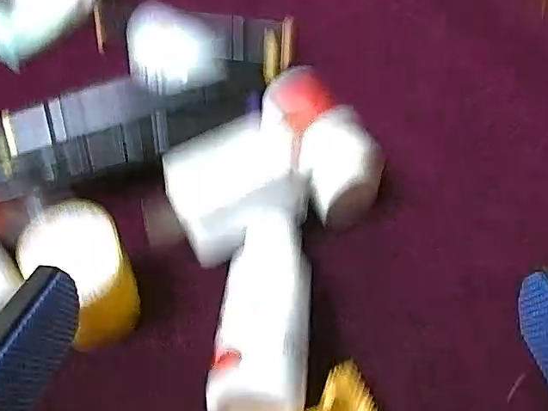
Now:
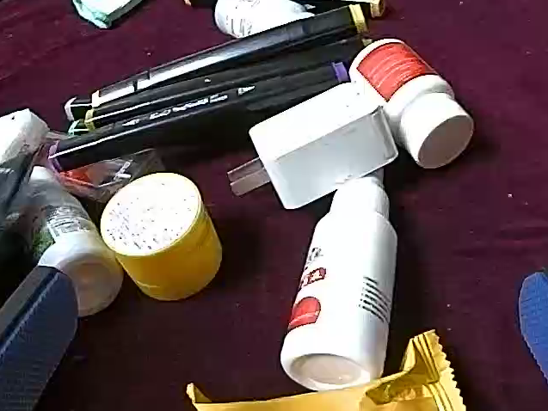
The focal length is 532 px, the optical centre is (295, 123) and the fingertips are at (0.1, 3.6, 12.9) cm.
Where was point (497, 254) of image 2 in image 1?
[408, 296]
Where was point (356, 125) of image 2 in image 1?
[268, 165]
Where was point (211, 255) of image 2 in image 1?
[128, 297]
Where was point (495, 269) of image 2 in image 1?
[407, 310]
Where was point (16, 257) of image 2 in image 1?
out of view
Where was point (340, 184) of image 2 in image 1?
[253, 219]
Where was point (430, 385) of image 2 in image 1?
out of view
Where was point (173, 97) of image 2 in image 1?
[86, 130]
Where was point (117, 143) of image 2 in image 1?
[30, 176]
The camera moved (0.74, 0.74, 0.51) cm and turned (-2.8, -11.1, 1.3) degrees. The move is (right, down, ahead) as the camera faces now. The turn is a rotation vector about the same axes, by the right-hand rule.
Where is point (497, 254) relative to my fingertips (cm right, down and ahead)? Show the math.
In image 1: (408, 296)
Lens distortion: too large to triangulate
Estimated depth ≈ 17.8 cm
Right of the camera ≈ 7.3 cm
Down from the camera ≈ 4.8 cm
Offset = (right, down, depth) − fingertips = (7.3, 4.8, 17.8) − (0.1, 3.6, 12.9) = (7.2, 1.2, 4.9) cm
Between the fingers? no
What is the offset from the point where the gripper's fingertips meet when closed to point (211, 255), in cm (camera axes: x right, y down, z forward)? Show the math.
In image 1: (128, 297)
Lens distortion: too large to triangulate
Estimated depth ≈ 19.0 cm
Right of the camera ≈ -3.1 cm
Down from the camera ≈ 4.9 cm
Offset = (right, down, depth) − fingertips = (-3.1, 4.9, 19.0) − (0.1, 3.6, 12.9) = (-3.2, 1.3, 6.1) cm
Between the fingers? no
